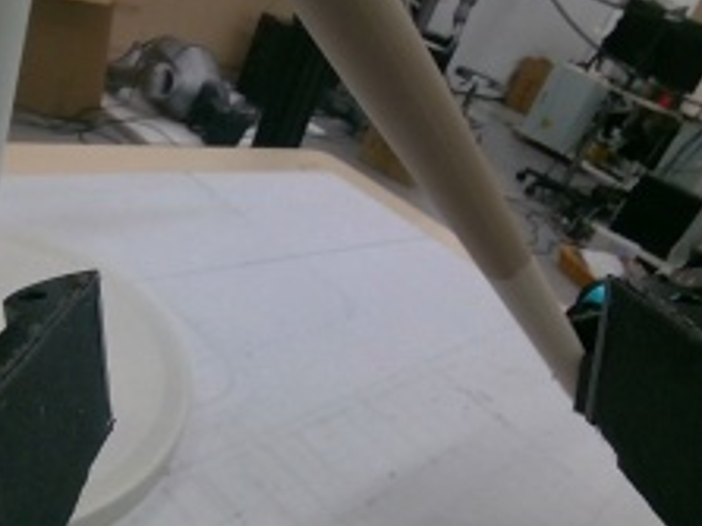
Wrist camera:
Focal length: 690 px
Need the closer of point [184, 411] and point [105, 492] to the camera. Reply in plain English.
Answer: Point [184, 411] and point [105, 492] differ in depth, and the closer of them is point [105, 492].
how far away is point [221, 417] from the camera in this shot
Reply in plain English.
Answer: From where the picture was taken, point [221, 417] is about 313 millimeters away.
Of point [58, 486] and point [580, 108], which has the smaller depth? Reply in plain English.
Answer: Out of point [58, 486] and point [580, 108], closest to the camera is point [58, 486].
Which one is closer up, point [181, 86] or point [165, 14]? Reply in plain English.
Answer: Of point [181, 86] and point [165, 14], the one in front from the camera's view is point [181, 86].
